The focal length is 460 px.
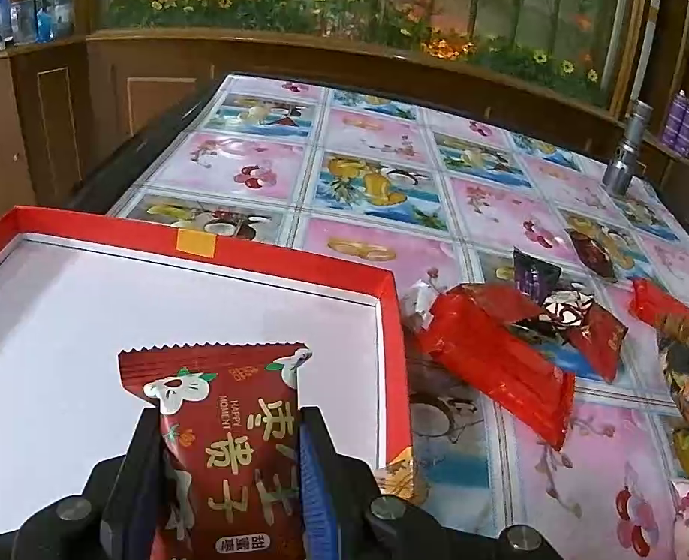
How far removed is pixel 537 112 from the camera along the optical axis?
136.8cm

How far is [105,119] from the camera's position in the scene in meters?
1.306

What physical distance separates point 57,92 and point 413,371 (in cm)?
143.9

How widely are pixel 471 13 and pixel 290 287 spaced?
1.376 metres

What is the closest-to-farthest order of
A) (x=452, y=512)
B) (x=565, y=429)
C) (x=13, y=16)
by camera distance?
(x=452, y=512) → (x=565, y=429) → (x=13, y=16)

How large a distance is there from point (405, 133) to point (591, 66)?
1217 mm

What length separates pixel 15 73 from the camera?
1031 mm

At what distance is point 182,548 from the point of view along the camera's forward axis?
8.6cm

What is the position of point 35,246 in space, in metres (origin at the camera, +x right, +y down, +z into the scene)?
(-0.207, -0.025, 0.264)

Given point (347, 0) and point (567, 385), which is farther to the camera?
point (347, 0)

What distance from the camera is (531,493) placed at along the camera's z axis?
0.709ft

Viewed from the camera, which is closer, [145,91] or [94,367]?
[94,367]

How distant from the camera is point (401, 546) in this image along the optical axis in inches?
2.68

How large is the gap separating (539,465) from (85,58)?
1526mm

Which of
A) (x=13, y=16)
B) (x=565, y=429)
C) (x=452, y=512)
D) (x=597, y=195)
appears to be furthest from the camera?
(x=13, y=16)

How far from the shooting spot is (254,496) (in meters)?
0.096

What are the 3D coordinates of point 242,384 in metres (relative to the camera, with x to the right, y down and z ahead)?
(-0.024, 0.025, 0.106)

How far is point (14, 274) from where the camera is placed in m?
0.239

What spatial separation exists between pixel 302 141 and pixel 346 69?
2.911 ft

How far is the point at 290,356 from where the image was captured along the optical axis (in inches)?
4.54

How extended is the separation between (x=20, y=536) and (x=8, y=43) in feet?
5.086

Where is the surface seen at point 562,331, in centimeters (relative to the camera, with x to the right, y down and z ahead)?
(16.1, 3.4, 30.8)

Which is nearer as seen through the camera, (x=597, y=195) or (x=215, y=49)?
(x=597, y=195)
